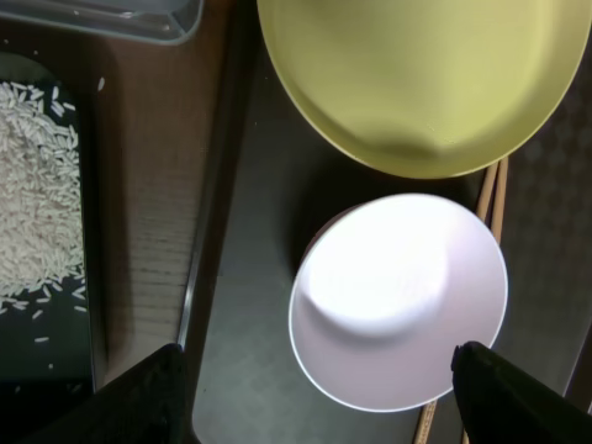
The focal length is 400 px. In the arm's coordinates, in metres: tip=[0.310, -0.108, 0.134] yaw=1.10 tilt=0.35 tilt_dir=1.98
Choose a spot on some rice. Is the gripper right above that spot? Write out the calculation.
Rice: pixel (1, 228)
Spot straight below the gripper: (260, 234)
Error right in the image ≈ -0.129 m
Error up in the image ≈ 0.008 m
Image right, in the arm's axes = (cos(yaw), sin(yaw)) = (cos(1.10), sin(1.10)) = (0.454, 0.891)
Image up, in the arm's axes = (-sin(yaw), cos(yaw)) = (-0.891, 0.454)
Move = error right · image right + error up · image up = -0.129 · (0.454, 0.891) + 0.008 · (-0.891, 0.454) = (-0.066, -0.111) m
New position = tip + move = (0.310, -0.108) + (-0.066, -0.111) = (0.244, -0.219) m
Distance to move = √((-0.066)² + (-0.111)²) = 0.129 m
Lined up (within 0.02 m)? 0.129 ≥ 0.02, so no
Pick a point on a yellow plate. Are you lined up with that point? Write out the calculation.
Yellow plate: pixel (427, 80)
Spot straight below the gripper: (260, 234)
Error right in the image ≈ 0.096 m
Error up in the image ≈ 0.089 m
Image right, in the arm's axes = (cos(yaw), sin(yaw)) = (cos(1.10), sin(1.10)) = (0.454, 0.891)
Image up, in the arm's axes = (-sin(yaw), cos(yaw)) = (-0.891, 0.454)
Move = error right · image right + error up · image up = 0.096 · (0.454, 0.891) + 0.089 · (-0.891, 0.454) = (-0.036, 0.126) m
New position = tip + move = (0.310, -0.108) + (-0.036, 0.126) = (0.274, 0.018) m
Distance to move = √((-0.036)² + 0.126²) = 0.131 m
Lined up (within 0.02 m)? 0.131 ≥ 0.02, so no
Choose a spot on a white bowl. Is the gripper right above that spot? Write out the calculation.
White bowl: pixel (398, 294)
Spot straight below the gripper: (260, 234)
Error right in the image ≈ 0.086 m
Error up in the image ≈ -0.041 m
Image right, in the arm's axes = (cos(yaw), sin(yaw)) = (cos(1.10), sin(1.10)) = (0.454, 0.891)
Image up, in the arm's axes = (-sin(yaw), cos(yaw)) = (-0.891, 0.454)
Move = error right · image right + error up · image up = 0.086 · (0.454, 0.891) + (-0.041) · (-0.891, 0.454) = (0.076, 0.058) m
New position = tip + move = (0.310, -0.108) + (0.076, 0.058) = (0.386, -0.050) m
Distance to move = √(0.076² + 0.058²) = 0.096 m
Lined up (within 0.02 m)? 0.096 ≥ 0.02, so no
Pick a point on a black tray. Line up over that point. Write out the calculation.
Black tray: pixel (4, 368)
Spot straight below the gripper: (260, 234)
Error right in the image ≈ -0.140 m
Error up in the image ≈ -0.070 m
Image right, in the arm's axes = (cos(yaw), sin(yaw)) = (cos(1.10), sin(1.10)) = (0.454, 0.891)
Image up, in the arm's axes = (-sin(yaw), cos(yaw)) = (-0.891, 0.454)
Move = error right · image right + error up · image up = -0.140 · (0.454, 0.891) + (-0.070) · (-0.891, 0.454) = (-0.001, -0.157) m
New position = tip + move = (0.310, -0.108) + (-0.001, -0.157) = (0.309, -0.265) m
Distance to move = √((-0.001)² + (-0.157)²) = 0.157 m
Lined up to begin with (within 0.02 m)? 0.157 ≥ 0.02, so no
